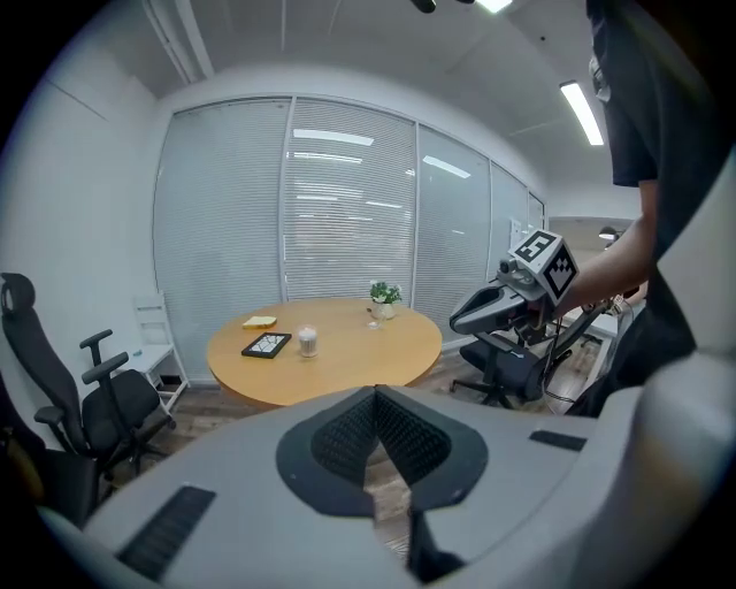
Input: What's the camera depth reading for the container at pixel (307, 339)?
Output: 47.5 centimetres
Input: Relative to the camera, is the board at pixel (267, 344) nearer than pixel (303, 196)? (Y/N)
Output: Y
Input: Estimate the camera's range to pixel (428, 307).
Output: 167.1 centimetres
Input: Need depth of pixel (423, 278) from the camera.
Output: 157.8 centimetres
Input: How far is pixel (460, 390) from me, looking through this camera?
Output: 126.0 centimetres
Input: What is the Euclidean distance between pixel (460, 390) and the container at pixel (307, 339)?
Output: 139.6 centimetres
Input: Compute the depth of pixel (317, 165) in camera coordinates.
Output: 107.7 centimetres
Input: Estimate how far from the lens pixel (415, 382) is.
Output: 40.9 centimetres
